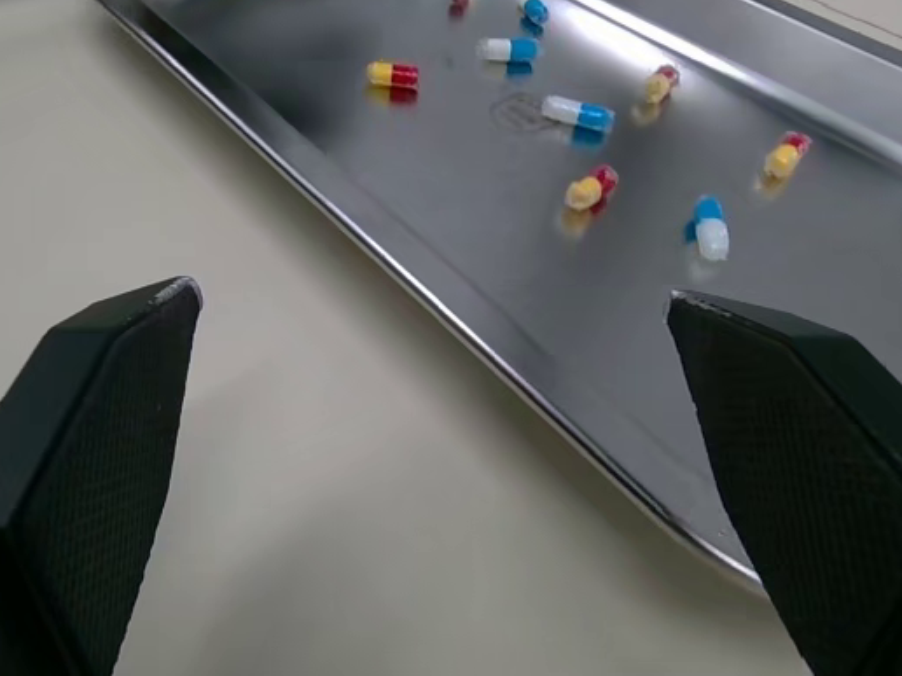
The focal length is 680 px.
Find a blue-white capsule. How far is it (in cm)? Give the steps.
Pixel: (490, 48)
Endpoints: (478, 50), (539, 50)
Size in pixels = 539 - 478 = 61 px
Real size ≈ 2.3 cm
Distance = focal length × real size / size in pixels = 680 × 2.3 / 61 = 25.6 cm
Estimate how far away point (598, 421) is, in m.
0.118
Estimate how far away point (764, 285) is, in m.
0.180
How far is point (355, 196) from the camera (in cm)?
15.7
